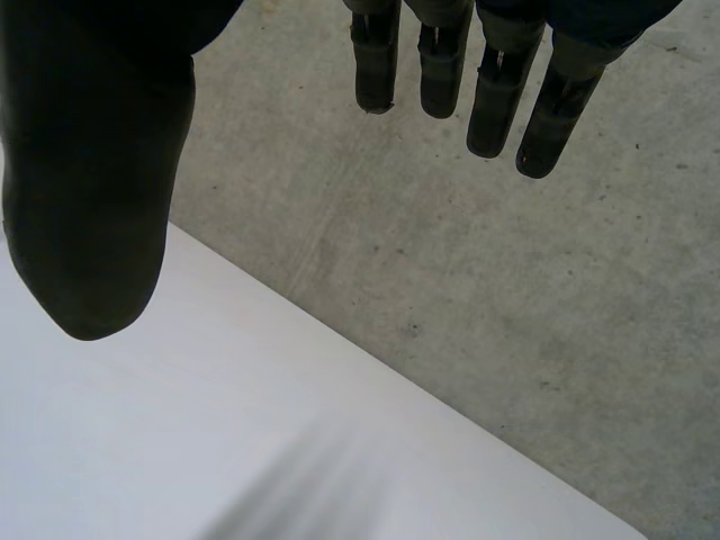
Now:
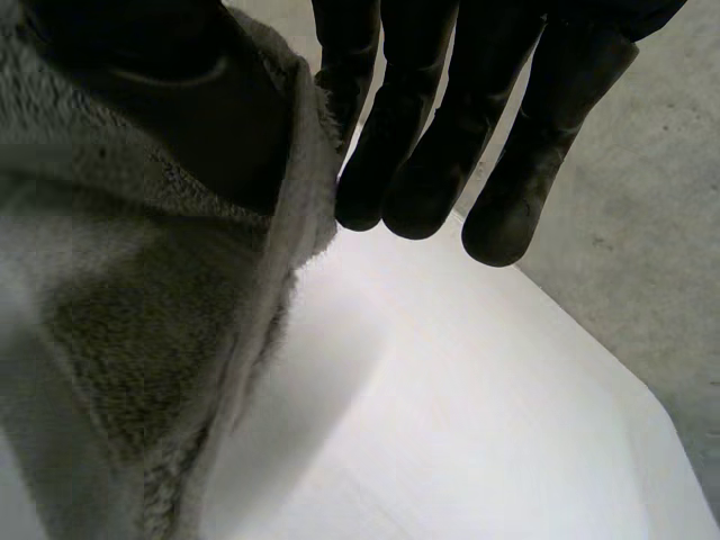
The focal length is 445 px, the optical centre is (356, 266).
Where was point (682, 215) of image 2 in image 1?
[612, 348]
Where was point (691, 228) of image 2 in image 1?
[625, 360]
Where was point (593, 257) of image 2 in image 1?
[543, 400]
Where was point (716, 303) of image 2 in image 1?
[675, 430]
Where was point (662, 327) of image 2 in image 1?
[633, 464]
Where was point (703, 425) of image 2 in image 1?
out of view
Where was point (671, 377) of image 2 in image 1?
[661, 518]
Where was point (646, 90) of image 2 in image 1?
[543, 242]
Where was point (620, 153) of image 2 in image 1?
[538, 299]
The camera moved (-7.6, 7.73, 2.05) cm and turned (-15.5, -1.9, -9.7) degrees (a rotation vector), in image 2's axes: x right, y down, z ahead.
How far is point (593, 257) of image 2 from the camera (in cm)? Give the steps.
In image 1: (543, 400)
Lens distortion: small
Without the rotation = (543, 400) rotated by (15.5, 1.9, 9.7) degrees = (536, 306)
Shift in x = 536 − 593 = -57 px
Pixels from centre = 536 − 356 = 180 px
Depth = (focal length × move right − pixels from centre × move ahead) ÷ shift = (445 × (-7.6) − 180 × 2.05) ÷ (-57) = (-3382 − 369) ÷ (-57) = -3751 ÷ (-57) = 65.8 cm
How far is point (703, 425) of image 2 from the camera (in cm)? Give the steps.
In image 1: out of view, so can't triangulate
Depth ≈ 65.4 cm
